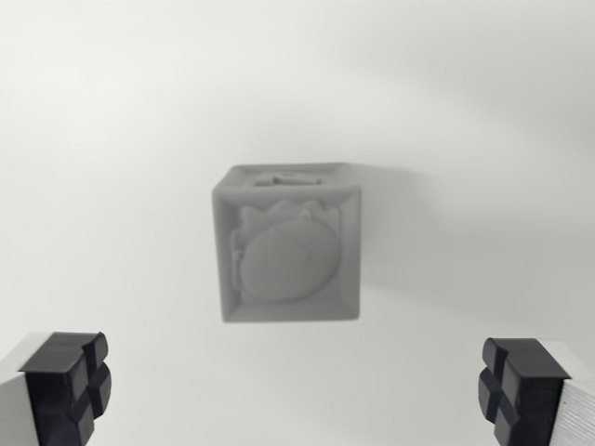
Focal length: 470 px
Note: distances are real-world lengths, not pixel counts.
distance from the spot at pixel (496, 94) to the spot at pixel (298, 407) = 18 centimeters.
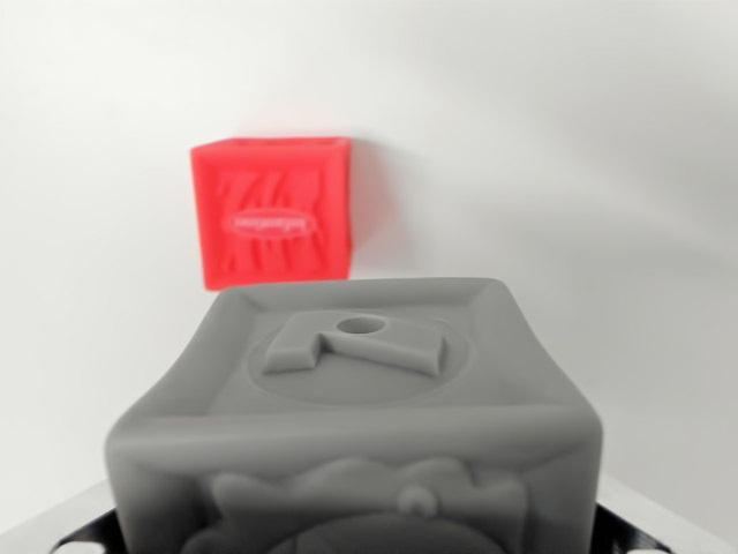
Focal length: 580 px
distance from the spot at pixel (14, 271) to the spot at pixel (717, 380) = 34 centimeters.
